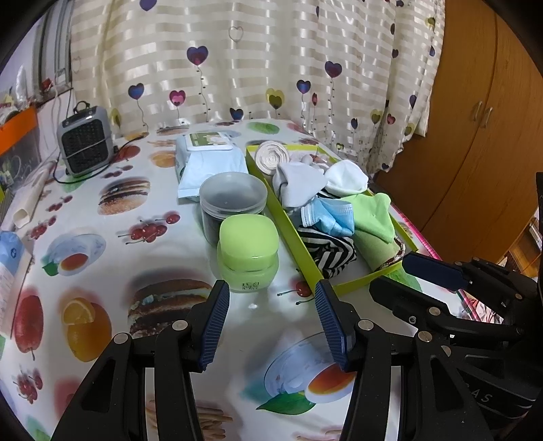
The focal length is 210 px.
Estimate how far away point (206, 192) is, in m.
0.201
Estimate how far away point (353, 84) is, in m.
0.599
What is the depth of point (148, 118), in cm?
45.1
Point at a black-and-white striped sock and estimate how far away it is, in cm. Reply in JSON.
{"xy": [328, 251], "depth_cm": 18.8}
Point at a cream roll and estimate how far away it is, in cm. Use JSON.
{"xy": [272, 153], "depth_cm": 25.7}
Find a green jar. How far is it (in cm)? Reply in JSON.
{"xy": [248, 251], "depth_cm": 15.6}
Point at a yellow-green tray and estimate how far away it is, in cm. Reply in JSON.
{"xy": [295, 234], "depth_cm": 21.4}
